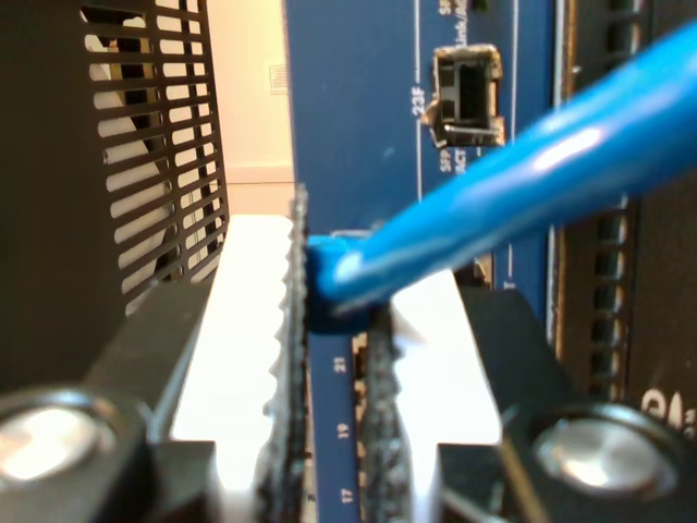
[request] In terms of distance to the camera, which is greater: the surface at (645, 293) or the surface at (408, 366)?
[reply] the surface at (645, 293)
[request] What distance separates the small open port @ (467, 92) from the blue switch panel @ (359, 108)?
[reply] 18 millimetres
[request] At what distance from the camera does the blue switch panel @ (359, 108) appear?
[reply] 113 millimetres
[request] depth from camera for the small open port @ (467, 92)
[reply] 110 millimetres
